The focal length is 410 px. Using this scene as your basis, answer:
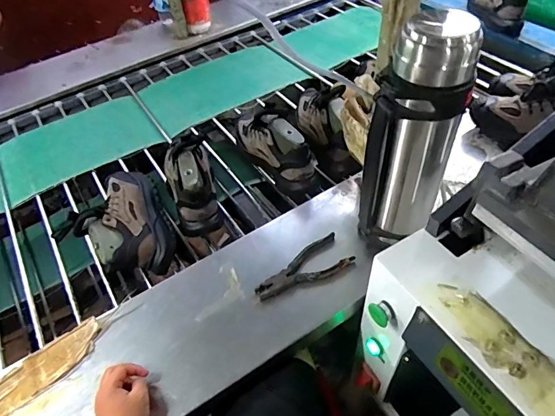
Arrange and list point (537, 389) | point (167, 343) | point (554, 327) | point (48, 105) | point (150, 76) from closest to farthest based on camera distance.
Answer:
point (537, 389), point (554, 327), point (167, 343), point (48, 105), point (150, 76)

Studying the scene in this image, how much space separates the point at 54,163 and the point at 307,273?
772 millimetres

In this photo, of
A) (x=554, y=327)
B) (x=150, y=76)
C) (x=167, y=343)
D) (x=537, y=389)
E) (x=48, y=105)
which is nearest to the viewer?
(x=537, y=389)

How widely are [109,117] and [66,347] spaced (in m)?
0.754

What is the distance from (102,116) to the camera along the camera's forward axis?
1238mm

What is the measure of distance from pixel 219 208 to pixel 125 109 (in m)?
0.580

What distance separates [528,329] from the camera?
533 mm

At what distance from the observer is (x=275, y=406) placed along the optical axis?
627 millimetres

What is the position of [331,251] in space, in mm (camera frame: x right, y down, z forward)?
(104, 85, 807)

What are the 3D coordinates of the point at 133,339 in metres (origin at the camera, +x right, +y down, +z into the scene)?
(-0.245, 0.225, 0.695)

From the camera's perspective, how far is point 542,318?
0.537 metres

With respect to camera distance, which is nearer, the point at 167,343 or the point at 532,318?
the point at 532,318

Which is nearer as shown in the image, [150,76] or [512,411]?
[512,411]

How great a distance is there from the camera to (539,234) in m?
0.474

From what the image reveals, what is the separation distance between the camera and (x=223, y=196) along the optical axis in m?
1.452

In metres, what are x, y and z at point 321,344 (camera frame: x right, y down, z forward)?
(0.127, 0.404, 1.223)

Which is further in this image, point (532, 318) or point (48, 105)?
point (48, 105)

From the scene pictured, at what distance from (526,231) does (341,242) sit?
376 millimetres

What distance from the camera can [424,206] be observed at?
0.721 meters

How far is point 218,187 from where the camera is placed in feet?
4.710

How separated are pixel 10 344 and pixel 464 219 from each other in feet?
4.662

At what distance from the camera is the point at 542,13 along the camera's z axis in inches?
58.61

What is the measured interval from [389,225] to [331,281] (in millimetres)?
153
